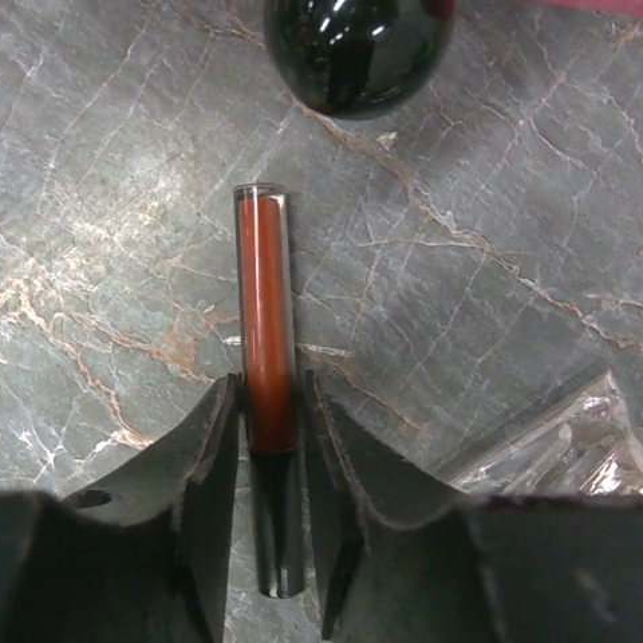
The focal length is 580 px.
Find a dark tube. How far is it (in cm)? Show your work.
Position in the image: (261, 201)
Endpoints: (260, 183), (280, 597)
Apparent size = sqrt((280 - 260)^2 + (597 - 183)^2) = 414 px
Actual size ≈ 10.5 cm
Depth = focal length * actual size / apparent size = 580 * 10.5 / 414 = 14.7 cm
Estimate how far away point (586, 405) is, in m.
0.147
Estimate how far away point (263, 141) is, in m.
0.149
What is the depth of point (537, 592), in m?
0.031
